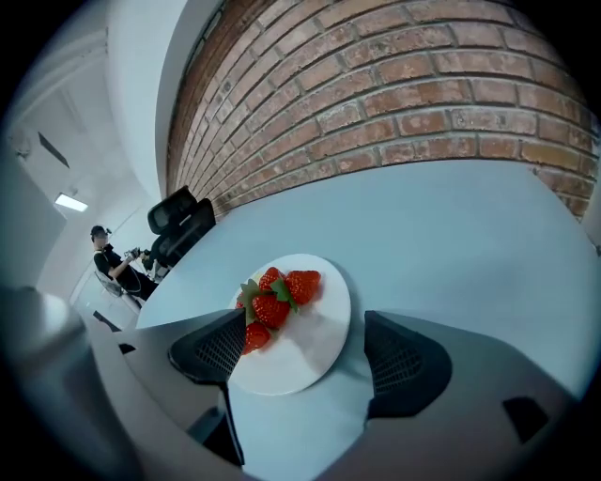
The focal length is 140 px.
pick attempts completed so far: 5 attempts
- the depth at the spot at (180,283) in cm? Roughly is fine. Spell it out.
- thirty-eight centimetres
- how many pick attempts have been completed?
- 5 attempts have been completed so far.
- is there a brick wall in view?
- Yes, there is
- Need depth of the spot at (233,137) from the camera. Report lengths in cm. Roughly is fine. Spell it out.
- forty-six centimetres
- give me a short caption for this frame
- A gripper hovers over a white plate of strawberries on a table.
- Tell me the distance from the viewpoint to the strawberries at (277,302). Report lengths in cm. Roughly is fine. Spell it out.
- eleven centimetres
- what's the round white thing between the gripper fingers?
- A plate
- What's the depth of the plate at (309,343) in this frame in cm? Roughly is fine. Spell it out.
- ten centimetres
